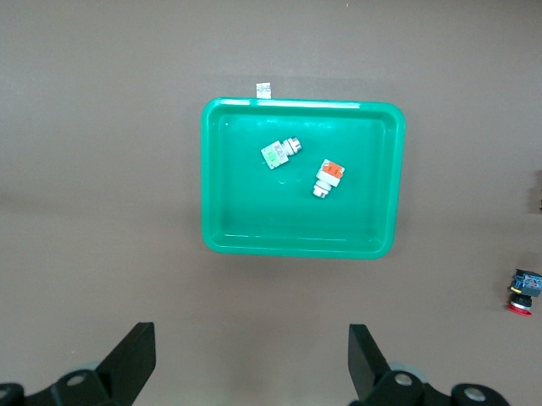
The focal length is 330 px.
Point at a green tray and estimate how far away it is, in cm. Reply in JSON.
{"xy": [260, 211], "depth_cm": 58.8}
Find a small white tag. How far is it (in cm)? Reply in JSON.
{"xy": [262, 88], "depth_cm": 54.7}
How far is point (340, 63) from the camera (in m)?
0.537
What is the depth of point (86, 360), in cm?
65.6
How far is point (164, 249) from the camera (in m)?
0.607
